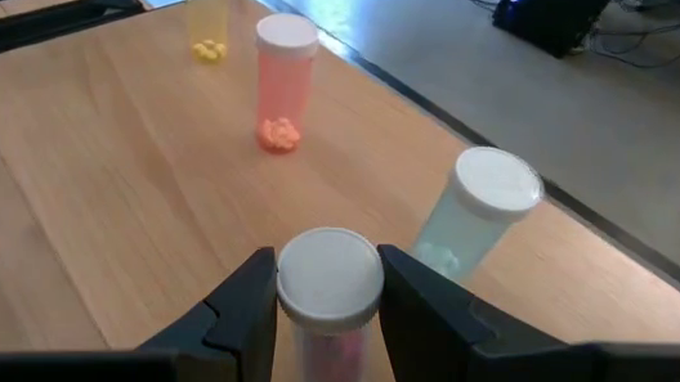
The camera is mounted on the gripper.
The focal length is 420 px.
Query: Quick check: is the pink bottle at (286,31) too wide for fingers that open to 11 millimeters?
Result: Yep.
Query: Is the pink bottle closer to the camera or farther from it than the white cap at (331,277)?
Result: Farther.
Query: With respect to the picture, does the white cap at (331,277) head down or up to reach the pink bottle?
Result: Up.
